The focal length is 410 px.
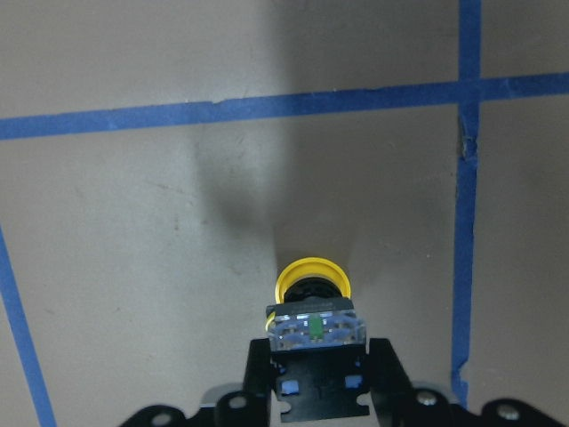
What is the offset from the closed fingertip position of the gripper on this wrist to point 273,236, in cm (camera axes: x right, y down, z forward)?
(-1.9, -4.7, 5.2)

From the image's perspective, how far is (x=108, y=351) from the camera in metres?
0.231

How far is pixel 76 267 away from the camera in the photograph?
21.7cm

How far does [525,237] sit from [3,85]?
0.267 metres

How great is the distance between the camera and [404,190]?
0.675ft

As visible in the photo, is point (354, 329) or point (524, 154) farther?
point (524, 154)

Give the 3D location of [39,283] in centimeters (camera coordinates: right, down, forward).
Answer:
(-13.2, 3.6, 21.9)

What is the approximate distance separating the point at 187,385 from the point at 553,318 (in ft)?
0.681

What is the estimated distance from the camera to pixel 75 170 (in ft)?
0.666

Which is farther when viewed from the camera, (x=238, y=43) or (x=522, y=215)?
(x=522, y=215)

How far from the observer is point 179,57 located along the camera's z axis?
7.45 inches

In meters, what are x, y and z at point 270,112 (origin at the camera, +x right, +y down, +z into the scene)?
(-0.008, -0.049, 0.196)

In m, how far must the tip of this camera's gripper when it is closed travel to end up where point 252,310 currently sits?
0.071

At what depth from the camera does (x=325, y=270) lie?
20.8cm

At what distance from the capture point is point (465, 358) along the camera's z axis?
0.760 ft

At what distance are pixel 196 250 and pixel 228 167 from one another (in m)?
0.047

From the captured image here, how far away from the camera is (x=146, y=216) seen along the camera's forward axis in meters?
0.209

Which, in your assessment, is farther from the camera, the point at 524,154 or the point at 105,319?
the point at 105,319

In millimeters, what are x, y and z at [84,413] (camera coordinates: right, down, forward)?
(-119, 116, 242)

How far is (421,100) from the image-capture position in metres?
0.194

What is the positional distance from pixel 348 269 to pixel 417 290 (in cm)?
3.9

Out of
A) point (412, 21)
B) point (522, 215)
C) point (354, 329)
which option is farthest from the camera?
point (522, 215)

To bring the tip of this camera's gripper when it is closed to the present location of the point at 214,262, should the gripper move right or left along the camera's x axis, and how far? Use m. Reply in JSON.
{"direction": "left", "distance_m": 0.050}

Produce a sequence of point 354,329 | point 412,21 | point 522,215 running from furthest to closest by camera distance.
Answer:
1. point 522,215
2. point 412,21
3. point 354,329

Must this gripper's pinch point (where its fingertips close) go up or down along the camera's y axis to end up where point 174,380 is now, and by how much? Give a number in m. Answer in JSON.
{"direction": "down", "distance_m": 0.037}

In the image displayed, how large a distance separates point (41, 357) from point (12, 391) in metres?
0.031

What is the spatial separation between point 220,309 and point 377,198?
102 millimetres
